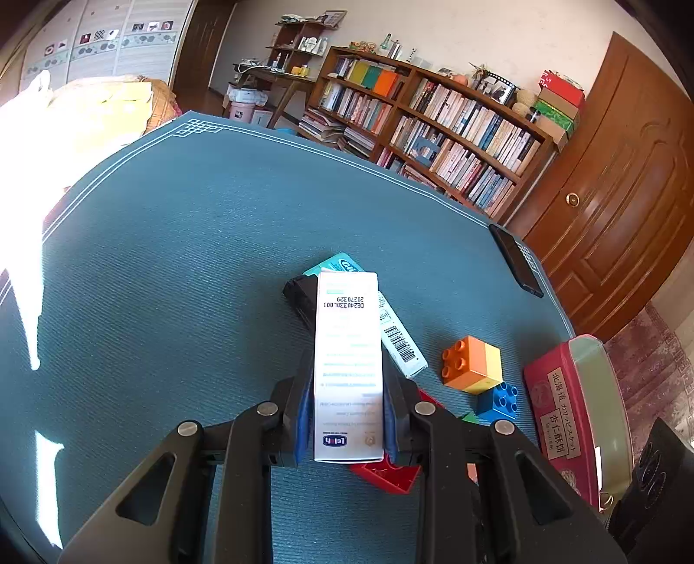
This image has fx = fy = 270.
distance between the tall white carton near (347, 347) and point (564, 352) = 23 cm
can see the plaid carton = No
